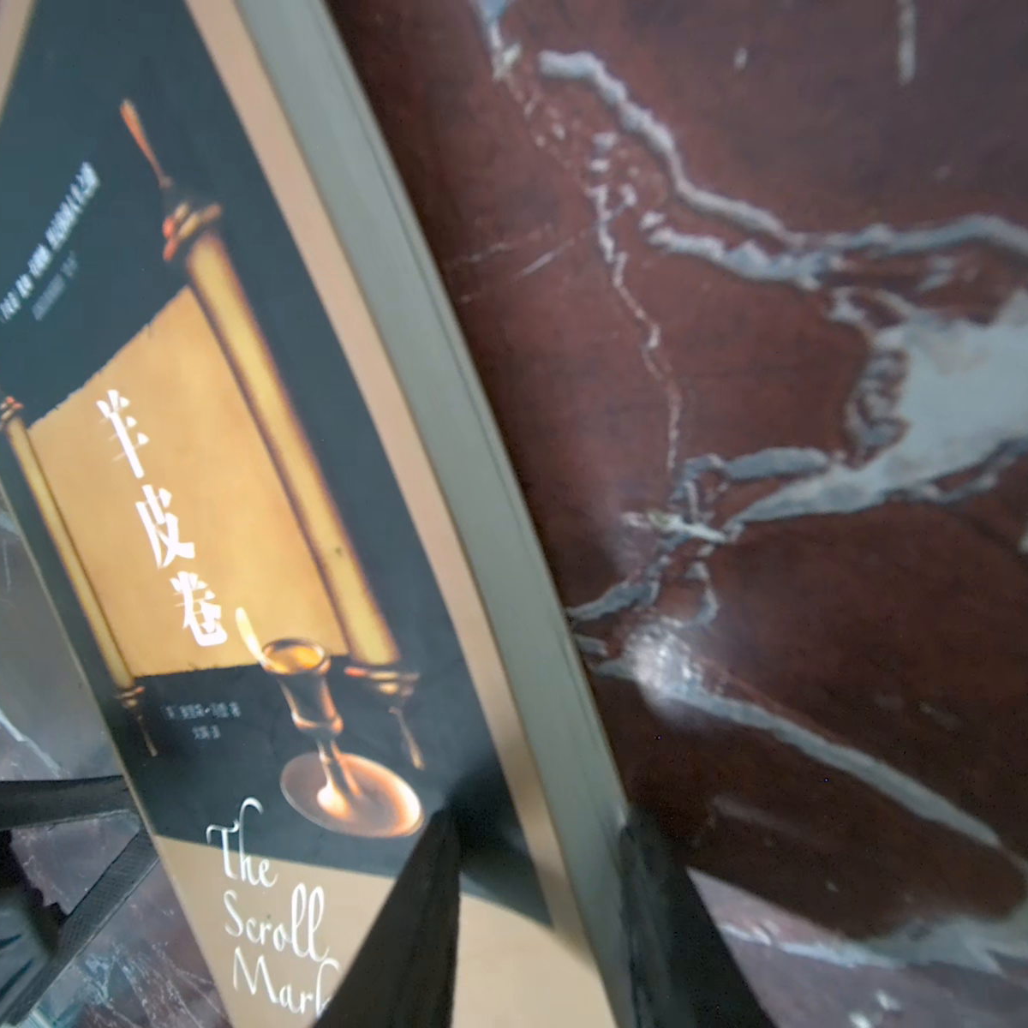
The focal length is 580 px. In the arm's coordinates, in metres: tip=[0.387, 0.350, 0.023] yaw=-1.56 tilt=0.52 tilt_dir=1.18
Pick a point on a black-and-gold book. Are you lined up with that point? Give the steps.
Black-and-gold book: pixel (182, 287)
Where the gripper would land: (538, 835)
Error right in the image ≈ -0.054 m
Error up in the image ≈ 0.081 m
Image right, in the arm's axes = (cos(yaw), sin(yaw)) = (cos(-1.56), sin(-1.56)) = (0.011, -1.000)
Image up, in the arm's axes = (-sin(yaw), cos(yaw)) = (1.000, 0.011)
Move = error right * image right + error up * image up = -0.054 * (0.011, -1.000) + 0.081 * (1.000, 0.011) = (0.080, 0.055) m
Target = tip + move = (0.387, 0.350) + (0.080, 0.055) = (0.467, 0.405) m
Length of the move = sqrt(0.080^2 + 0.055^2) = 0.097 m
Lined up (within 0.02 m)? 0.097 >= 0.02, so no
